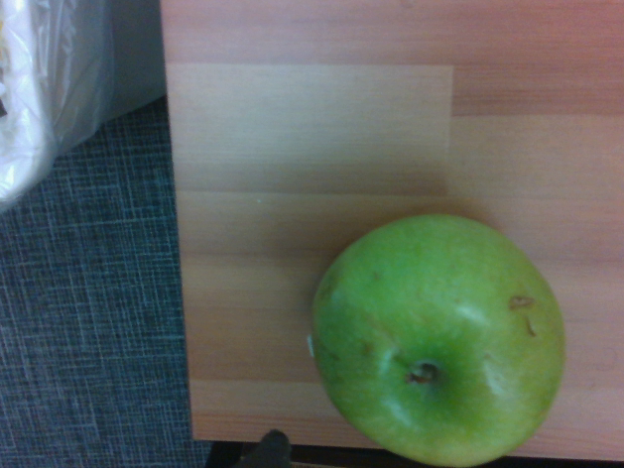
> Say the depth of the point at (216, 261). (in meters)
0.224 meters
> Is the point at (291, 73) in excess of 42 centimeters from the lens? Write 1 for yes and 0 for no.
0
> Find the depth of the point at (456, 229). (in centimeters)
18.2 centimeters
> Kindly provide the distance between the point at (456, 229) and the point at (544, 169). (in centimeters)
5.0 centimeters
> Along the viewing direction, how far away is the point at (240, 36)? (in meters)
0.205 meters
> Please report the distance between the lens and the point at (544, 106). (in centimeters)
20.4 centimeters
